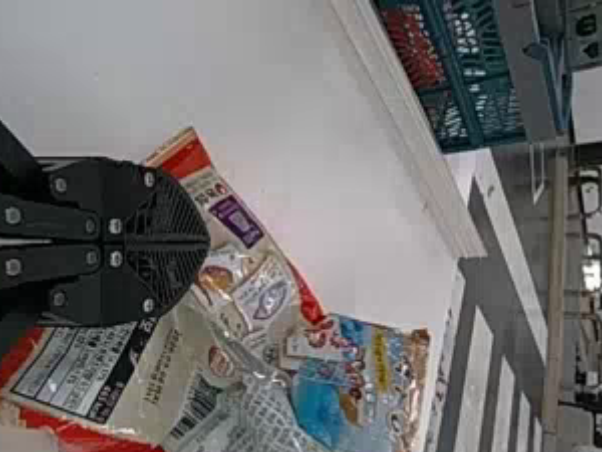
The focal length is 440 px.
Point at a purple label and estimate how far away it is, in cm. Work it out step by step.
Location: (237, 219)
Edge pixels: (219, 201), (257, 239)
Size in the image = sqrt((257 - 219)^2 + (239 - 201)^2) = 54 px
Physical size: about 3.5 cm
Depth = focal length * physical size / size in the image = 440 * 3.5 / 54 = 28.5 cm
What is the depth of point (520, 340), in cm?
461.2
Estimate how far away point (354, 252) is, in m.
0.403
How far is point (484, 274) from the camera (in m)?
3.519
